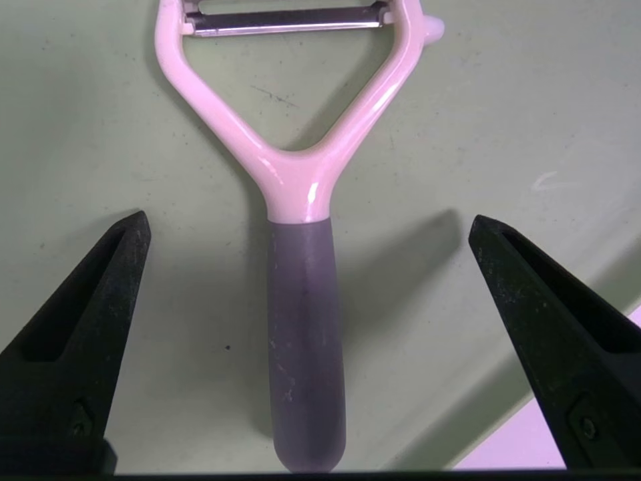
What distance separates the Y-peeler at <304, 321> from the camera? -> about 12.1cm
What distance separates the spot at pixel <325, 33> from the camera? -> about 11.5cm
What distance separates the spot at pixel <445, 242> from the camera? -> about 13.9cm
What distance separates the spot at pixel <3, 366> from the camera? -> about 6.6cm
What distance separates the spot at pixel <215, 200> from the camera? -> about 12.4cm
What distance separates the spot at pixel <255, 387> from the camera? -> about 14.5cm
